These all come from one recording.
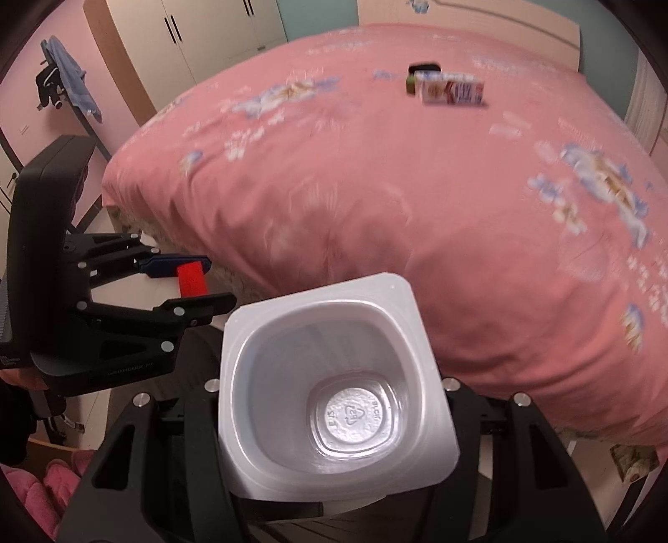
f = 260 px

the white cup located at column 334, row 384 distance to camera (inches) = 4
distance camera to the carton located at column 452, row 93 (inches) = 12
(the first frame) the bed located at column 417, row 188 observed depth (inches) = 8
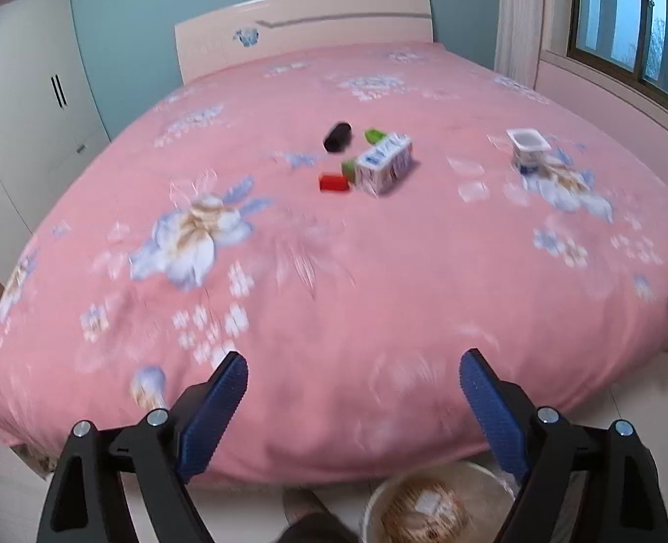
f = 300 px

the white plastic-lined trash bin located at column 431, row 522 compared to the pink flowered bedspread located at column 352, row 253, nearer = pink flowered bedspread
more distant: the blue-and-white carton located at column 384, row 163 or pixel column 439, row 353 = blue-and-white carton located at column 384, row 163
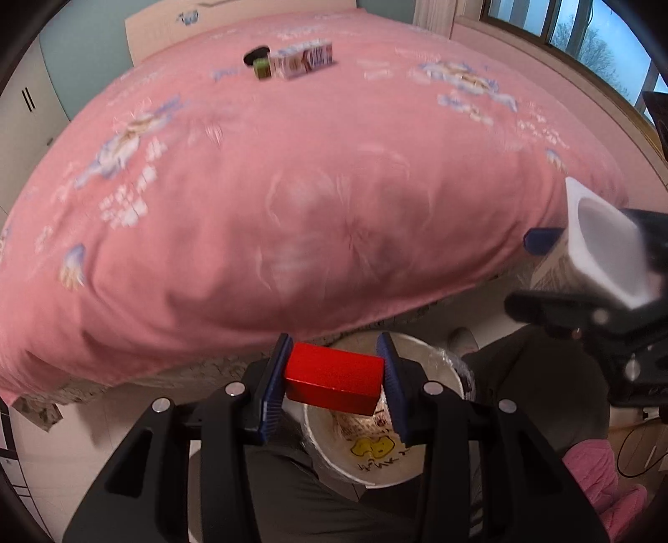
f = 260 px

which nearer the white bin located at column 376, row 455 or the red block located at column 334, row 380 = red block
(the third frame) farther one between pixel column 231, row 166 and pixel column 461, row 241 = pixel column 461, row 241
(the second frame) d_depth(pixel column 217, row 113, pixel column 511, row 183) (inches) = 18
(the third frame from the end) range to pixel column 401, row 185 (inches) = 8
